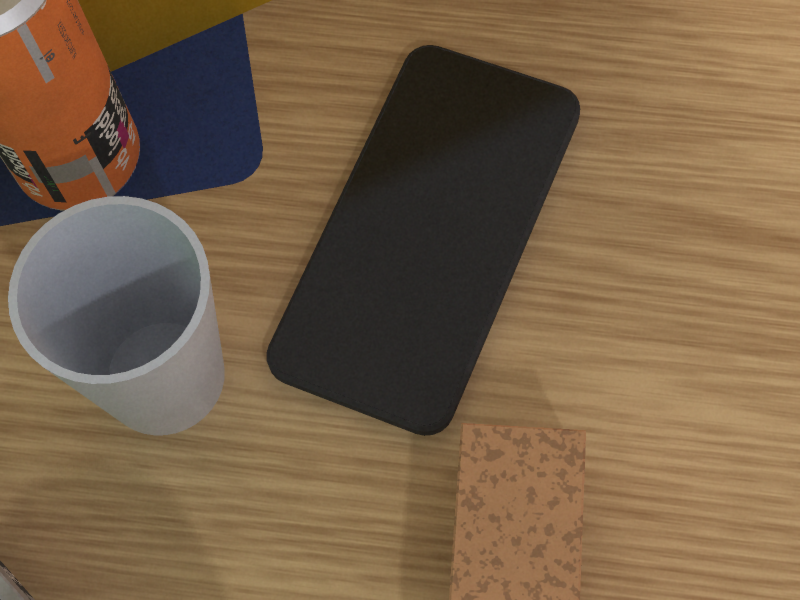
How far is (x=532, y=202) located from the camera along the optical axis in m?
0.591

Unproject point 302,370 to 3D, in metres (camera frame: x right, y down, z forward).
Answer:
(-0.037, 0.027, 0.570)

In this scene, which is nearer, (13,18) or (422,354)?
(13,18)

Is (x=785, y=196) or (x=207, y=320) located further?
(x=785, y=196)

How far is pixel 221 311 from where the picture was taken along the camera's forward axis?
0.591 m

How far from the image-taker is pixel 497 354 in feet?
1.892

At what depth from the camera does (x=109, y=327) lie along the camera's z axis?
0.571m

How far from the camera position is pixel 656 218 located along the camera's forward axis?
594mm

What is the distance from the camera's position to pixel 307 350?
22.57 inches

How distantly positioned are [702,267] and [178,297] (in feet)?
0.662

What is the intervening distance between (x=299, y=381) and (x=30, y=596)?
12.5cm

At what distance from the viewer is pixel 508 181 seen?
595 mm

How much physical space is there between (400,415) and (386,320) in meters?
0.039

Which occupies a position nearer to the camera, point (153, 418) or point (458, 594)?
point (458, 594)

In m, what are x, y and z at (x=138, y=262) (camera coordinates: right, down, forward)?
(-0.095, -0.014, 0.546)

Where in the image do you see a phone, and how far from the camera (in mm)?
[424,240], 588 mm

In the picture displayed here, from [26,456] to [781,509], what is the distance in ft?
0.926

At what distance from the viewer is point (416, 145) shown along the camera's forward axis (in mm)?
604
